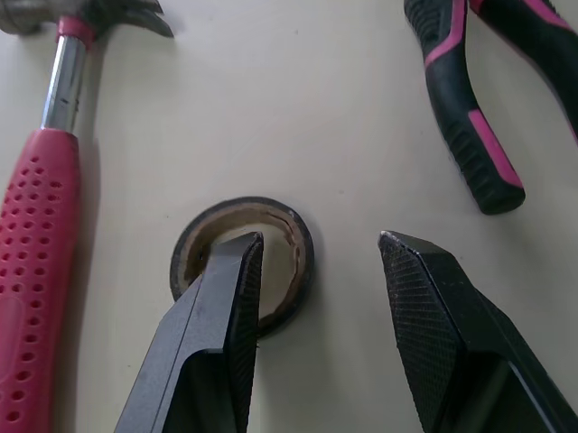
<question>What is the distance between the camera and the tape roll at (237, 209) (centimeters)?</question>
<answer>roughly 10.7 centimeters</answer>
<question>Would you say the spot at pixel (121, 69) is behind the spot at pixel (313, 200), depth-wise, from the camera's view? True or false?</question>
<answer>true</answer>
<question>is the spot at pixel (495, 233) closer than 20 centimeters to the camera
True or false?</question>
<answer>true</answer>
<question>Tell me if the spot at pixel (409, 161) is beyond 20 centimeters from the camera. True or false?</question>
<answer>false</answer>
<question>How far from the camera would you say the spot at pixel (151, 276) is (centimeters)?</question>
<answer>roughly 10.8 centimeters</answer>
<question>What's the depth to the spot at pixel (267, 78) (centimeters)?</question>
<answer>roughly 13.4 centimeters</answer>
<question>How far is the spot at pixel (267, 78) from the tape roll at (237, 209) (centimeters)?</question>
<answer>roughly 5.7 centimeters</answer>
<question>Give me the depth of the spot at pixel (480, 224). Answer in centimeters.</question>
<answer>roughly 10.8 centimeters</answer>
